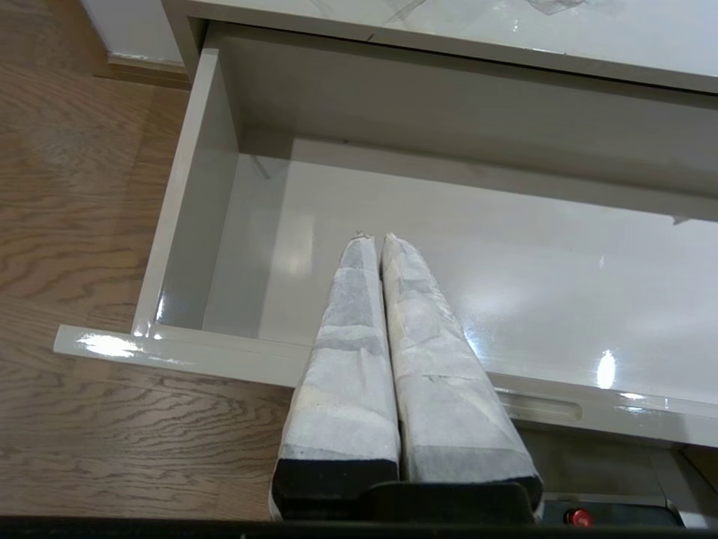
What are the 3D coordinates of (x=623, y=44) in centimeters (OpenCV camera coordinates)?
(21.8, -18.6, 41.5)

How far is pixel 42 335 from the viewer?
0.889 m

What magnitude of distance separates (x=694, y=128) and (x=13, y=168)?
45.68 inches

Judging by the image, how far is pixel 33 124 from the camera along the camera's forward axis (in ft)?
3.343

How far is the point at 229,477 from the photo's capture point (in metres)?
0.838

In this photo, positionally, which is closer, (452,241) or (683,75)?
(683,75)

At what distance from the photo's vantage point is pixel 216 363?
0.369m

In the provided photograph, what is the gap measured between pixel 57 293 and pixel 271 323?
2.021 ft

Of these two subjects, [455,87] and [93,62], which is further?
[93,62]

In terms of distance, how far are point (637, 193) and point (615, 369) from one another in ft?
0.728

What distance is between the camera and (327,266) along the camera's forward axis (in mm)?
560

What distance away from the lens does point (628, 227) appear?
604mm

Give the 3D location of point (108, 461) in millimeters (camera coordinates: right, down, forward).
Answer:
(-442, 339, 834)

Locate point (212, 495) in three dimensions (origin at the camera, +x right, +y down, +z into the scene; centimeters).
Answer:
(-25.4, 39.1, 82.8)

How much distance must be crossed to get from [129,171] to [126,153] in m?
0.044

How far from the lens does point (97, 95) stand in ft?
3.452

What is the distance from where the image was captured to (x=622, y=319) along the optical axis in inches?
22.44

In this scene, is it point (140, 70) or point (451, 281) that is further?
point (140, 70)

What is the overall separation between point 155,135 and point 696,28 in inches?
37.31

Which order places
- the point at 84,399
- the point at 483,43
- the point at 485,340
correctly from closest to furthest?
the point at 483,43
the point at 485,340
the point at 84,399

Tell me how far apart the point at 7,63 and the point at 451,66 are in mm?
1106

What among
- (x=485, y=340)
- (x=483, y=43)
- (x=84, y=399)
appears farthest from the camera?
(x=84, y=399)

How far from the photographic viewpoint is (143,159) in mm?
1015
